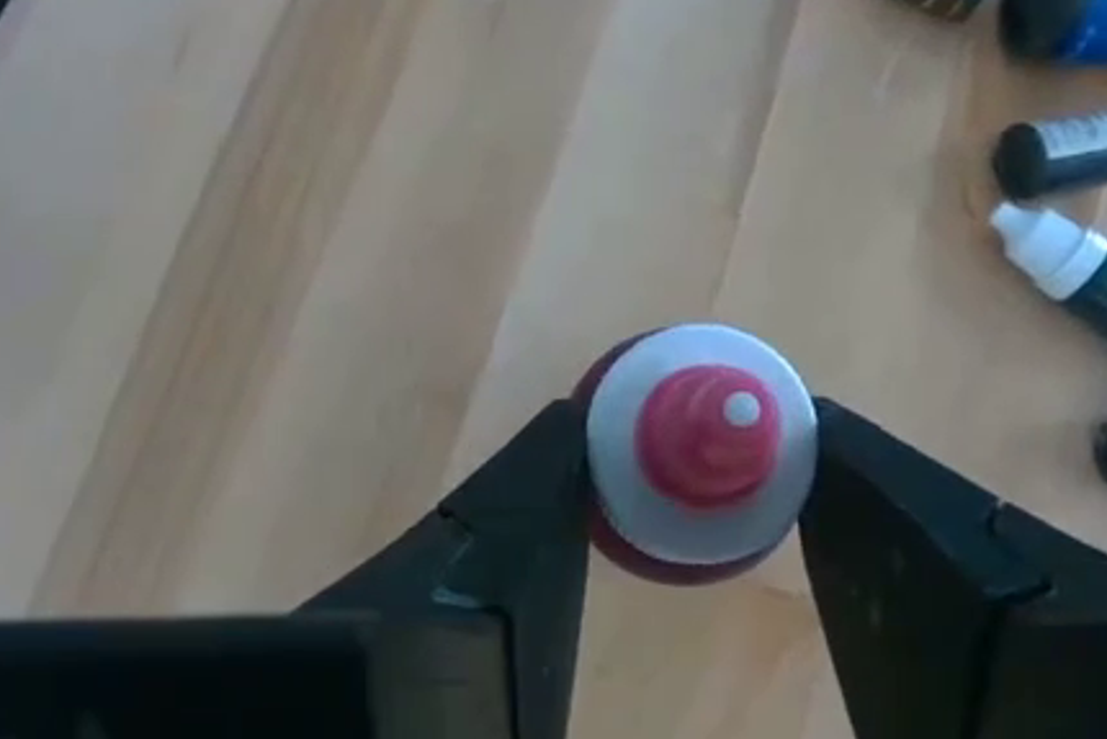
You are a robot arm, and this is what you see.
**Question:** What size is the white cap @ (1059, 251) along its longest edge in inches? Format: JSON
**Answer:** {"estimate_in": 0.9}

**Question:** How far should the jaws open to grab the white cap @ (1059, 251) in inches? Format: JSON
**Answer:** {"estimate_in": 0.6}

